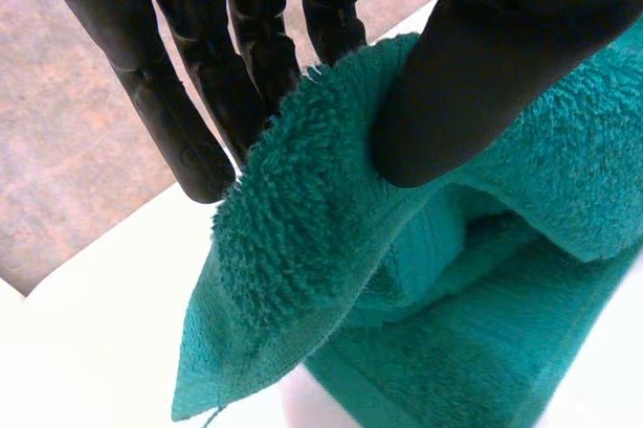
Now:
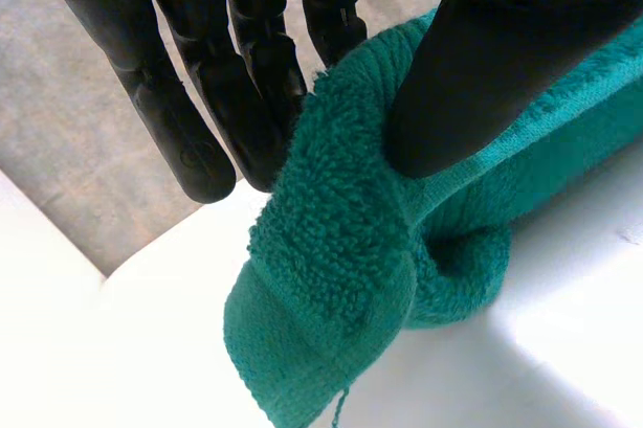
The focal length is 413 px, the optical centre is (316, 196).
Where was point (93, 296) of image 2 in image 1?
[12, 318]
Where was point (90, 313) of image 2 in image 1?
[10, 337]
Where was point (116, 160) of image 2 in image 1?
[29, 178]
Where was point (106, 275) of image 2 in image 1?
[24, 294]
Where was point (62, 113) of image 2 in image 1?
out of view
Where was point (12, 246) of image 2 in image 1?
out of view
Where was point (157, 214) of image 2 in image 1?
[77, 228]
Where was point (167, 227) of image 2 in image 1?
[88, 241]
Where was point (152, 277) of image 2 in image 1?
[75, 296]
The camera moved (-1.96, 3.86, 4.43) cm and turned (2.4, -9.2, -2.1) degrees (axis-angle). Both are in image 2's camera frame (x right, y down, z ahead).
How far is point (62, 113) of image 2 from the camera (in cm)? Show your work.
Match in image 1: out of view, so can't triangulate
Depth ~ 57.2 cm
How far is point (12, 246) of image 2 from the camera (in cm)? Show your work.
Match in image 1: out of view, so can't triangulate
Depth ~ 50.2 cm
